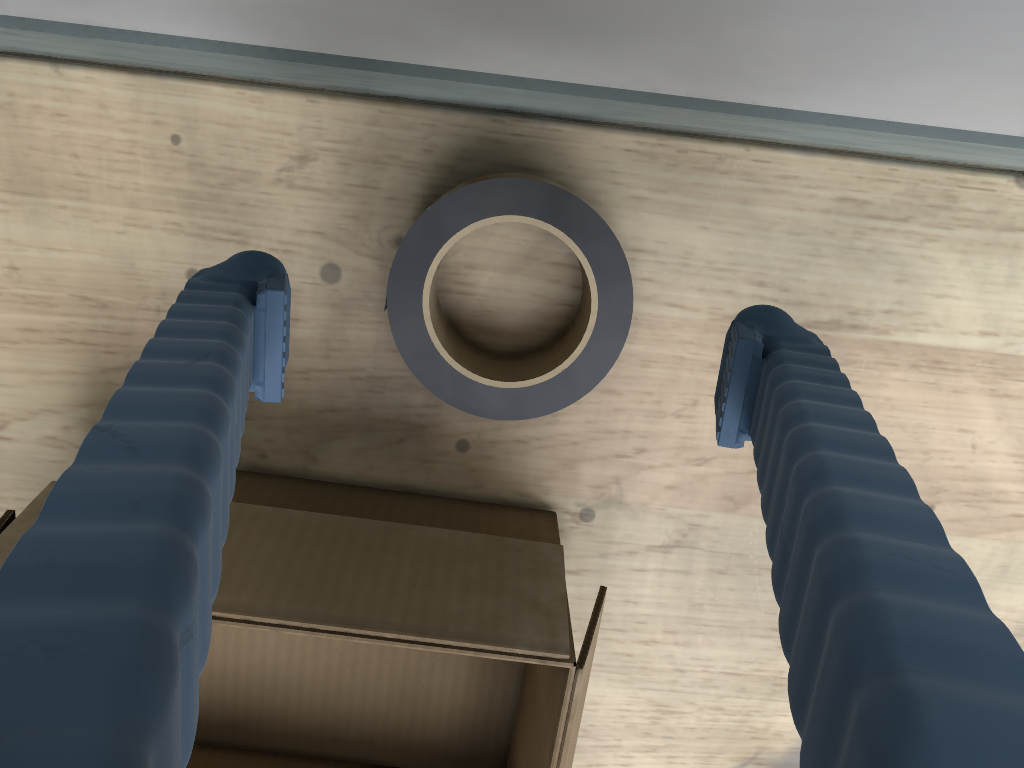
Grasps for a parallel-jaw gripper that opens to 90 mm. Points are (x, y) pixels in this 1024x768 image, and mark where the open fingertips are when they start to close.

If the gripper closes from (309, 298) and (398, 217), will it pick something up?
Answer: No

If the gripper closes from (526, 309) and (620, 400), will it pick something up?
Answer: Yes

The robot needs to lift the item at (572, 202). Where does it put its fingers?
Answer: [[559, 291], [646, 289]]

